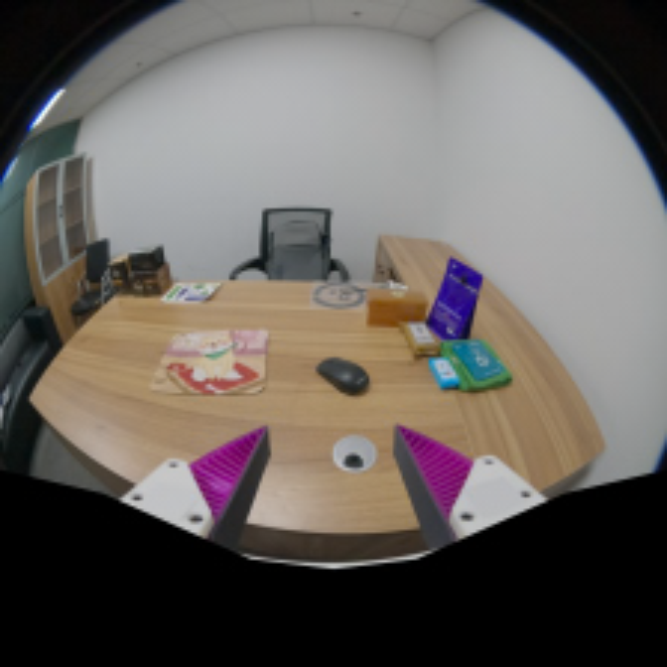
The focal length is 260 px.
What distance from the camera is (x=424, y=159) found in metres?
1.484

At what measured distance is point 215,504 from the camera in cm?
7.4

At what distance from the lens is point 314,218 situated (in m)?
1.444

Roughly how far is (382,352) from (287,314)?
28.1cm

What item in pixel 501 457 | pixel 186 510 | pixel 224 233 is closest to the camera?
pixel 186 510

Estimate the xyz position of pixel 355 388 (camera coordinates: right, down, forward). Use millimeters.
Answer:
(40, 103, 469)

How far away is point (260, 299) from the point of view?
0.766 m

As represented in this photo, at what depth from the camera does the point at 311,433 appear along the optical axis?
1.327ft

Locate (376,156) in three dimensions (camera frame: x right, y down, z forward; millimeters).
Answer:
(298, -1228, 1499)

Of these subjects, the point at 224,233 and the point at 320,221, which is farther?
the point at 224,233

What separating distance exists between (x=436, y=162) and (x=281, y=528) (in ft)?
6.875

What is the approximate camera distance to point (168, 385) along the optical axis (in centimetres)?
45.1

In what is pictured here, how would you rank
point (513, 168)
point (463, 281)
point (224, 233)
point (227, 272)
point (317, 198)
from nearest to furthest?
point (463, 281), point (513, 168), point (317, 198), point (224, 233), point (227, 272)

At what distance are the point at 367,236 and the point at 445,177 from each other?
0.745 metres

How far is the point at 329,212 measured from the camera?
4.726ft

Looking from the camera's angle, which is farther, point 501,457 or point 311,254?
point 311,254

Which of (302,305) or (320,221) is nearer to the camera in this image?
(302,305)

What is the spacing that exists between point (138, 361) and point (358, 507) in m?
0.572

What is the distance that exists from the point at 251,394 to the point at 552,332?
2.952 ft

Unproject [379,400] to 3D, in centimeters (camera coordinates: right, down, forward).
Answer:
(8.5, 12.7, 47.0)

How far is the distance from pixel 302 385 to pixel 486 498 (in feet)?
1.457

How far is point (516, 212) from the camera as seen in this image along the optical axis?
2.534 ft

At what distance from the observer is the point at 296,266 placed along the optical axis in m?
1.361
